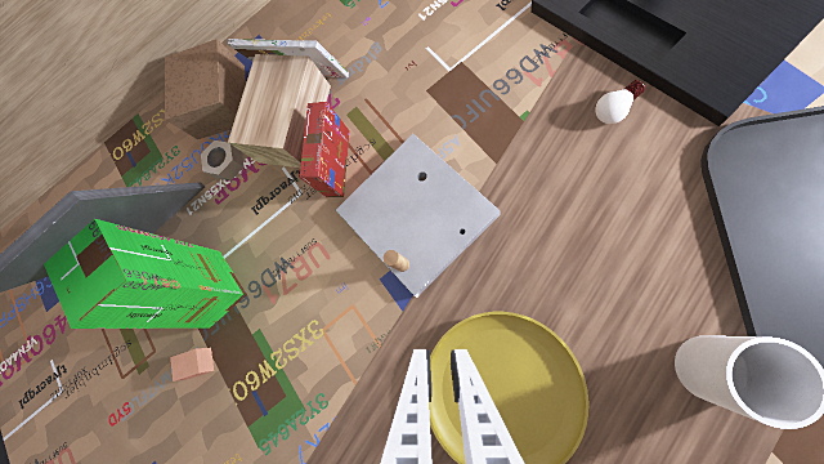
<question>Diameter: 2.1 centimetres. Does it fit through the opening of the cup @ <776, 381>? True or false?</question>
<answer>True.</answer>
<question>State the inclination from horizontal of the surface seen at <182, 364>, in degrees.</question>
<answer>Roughly 0°.</answer>
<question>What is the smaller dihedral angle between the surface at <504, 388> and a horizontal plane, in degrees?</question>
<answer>Roughly 0°.</answer>
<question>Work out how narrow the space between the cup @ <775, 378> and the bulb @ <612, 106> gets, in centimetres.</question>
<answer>Roughly 19.1 centimetres.</answer>
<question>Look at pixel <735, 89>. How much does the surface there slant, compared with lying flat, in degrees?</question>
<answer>Roughly 0°.</answer>
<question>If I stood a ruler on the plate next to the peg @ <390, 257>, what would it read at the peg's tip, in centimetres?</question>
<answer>Roughly 4.0 centimetres.</answer>
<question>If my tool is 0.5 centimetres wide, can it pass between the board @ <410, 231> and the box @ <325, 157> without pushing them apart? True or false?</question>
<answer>True.</answer>
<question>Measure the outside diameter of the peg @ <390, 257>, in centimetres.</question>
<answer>Roughly 1.4 centimetres.</answer>
